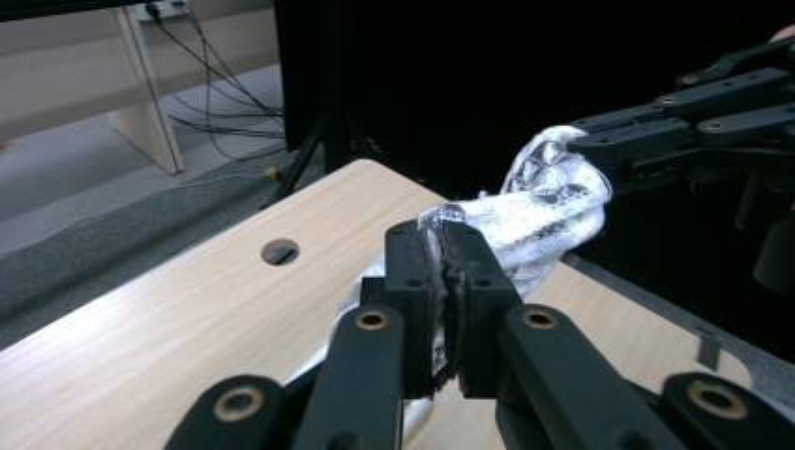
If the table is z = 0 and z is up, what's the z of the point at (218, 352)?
It's 0.000 m up.
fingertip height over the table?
I'd estimate 0.308 m.
